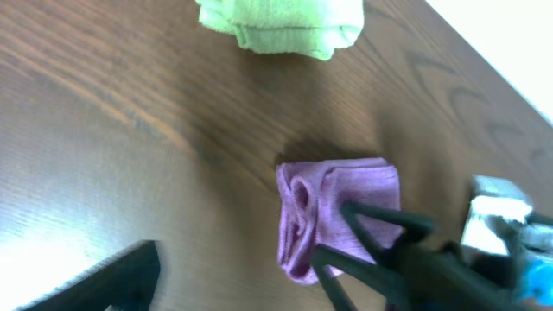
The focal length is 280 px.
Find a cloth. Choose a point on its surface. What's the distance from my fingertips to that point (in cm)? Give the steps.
Where the fingertips would meet: at (276, 255), depth ≈ 9.5 cm
Cloth: at (308, 27), depth ≈ 27.2 cm
Ahead = object depth − fingertip depth = 27.2 − 9.5 = 17.7 cm
Right of the fingertips ≈ 2.9 cm
Down from the fingertips ≈ -15.9 cm
Distance = √(ahead² + right² + down²) = √(17.7² + 2.9² + (-15.9)²) = 24.0 cm
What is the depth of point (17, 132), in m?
0.207
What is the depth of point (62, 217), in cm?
21.6
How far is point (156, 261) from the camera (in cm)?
9.6
